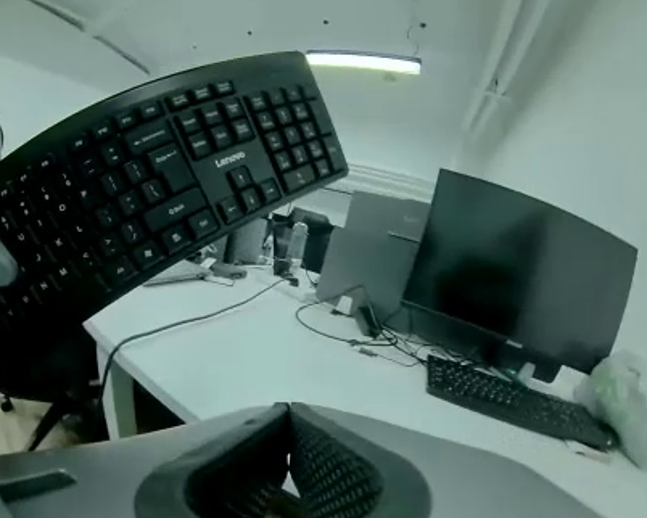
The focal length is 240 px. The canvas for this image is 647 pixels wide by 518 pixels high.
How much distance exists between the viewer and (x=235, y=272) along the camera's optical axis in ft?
2.608

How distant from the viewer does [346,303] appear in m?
0.741

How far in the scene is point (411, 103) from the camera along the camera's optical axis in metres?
3.130

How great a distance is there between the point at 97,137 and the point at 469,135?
3.979 m

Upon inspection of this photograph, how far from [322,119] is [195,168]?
13.6 centimetres

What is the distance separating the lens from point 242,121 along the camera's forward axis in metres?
0.188

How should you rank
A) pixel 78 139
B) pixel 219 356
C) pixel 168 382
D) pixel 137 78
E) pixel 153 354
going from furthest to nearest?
pixel 137 78 > pixel 219 356 > pixel 153 354 > pixel 168 382 > pixel 78 139

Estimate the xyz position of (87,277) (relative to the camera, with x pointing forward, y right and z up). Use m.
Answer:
(0.125, -0.166, -0.010)

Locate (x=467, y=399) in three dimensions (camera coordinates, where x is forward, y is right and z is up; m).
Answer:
(0.380, 0.273, -0.249)

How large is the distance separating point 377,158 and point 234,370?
142.92 inches

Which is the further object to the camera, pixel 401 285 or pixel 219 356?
pixel 401 285

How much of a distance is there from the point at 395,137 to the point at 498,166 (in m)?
1.410

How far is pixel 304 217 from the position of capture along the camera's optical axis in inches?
74.53

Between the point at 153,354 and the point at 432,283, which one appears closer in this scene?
the point at 153,354

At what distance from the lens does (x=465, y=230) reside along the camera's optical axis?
0.570 meters

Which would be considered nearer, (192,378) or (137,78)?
(192,378)

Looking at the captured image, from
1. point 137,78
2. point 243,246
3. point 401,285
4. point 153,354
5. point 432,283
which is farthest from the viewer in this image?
point 137,78

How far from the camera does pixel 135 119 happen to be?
0.452 ft

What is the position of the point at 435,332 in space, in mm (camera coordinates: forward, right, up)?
(673, 331, -207)

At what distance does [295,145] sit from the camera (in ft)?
0.719

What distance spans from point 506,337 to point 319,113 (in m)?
0.640

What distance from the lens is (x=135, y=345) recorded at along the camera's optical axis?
27.6 cm

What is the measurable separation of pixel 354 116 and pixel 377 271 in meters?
3.458
